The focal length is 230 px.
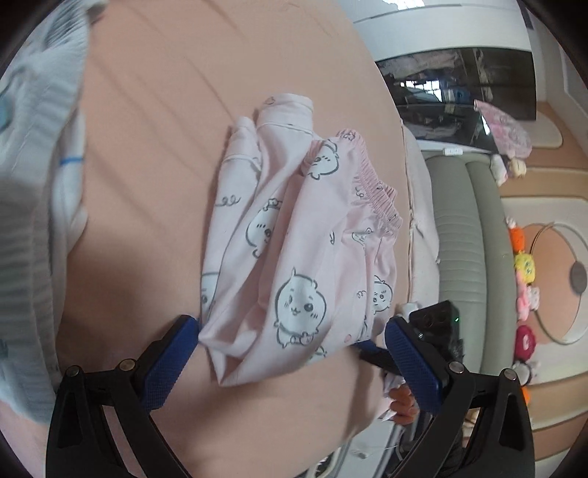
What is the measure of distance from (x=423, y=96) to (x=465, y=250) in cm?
130.6

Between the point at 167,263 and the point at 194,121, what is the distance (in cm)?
9.3

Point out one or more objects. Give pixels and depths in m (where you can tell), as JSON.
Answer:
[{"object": "pink pyjama pants", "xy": [294, 235]}, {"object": "striped white garment", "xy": [33, 206]}, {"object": "peach bed sheet", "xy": [176, 121], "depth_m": 0.113}]

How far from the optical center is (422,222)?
745 mm

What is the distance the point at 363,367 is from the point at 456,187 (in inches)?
45.37

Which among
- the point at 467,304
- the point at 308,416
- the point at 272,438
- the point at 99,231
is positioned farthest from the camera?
the point at 467,304

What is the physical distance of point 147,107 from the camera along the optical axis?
95mm

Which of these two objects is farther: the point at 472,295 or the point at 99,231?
the point at 472,295

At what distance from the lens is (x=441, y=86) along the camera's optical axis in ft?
3.616

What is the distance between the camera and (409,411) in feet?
0.670

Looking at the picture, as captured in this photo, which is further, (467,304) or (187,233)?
(467,304)

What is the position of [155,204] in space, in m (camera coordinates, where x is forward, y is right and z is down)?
(0.108, -0.076, -0.025)

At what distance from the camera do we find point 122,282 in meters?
0.092

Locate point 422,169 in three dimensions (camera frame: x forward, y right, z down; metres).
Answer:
(0.913, 0.624, -0.385)

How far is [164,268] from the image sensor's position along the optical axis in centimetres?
11.2

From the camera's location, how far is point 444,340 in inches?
7.94

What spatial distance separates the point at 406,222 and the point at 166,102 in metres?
0.716

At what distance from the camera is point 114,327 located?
85 mm
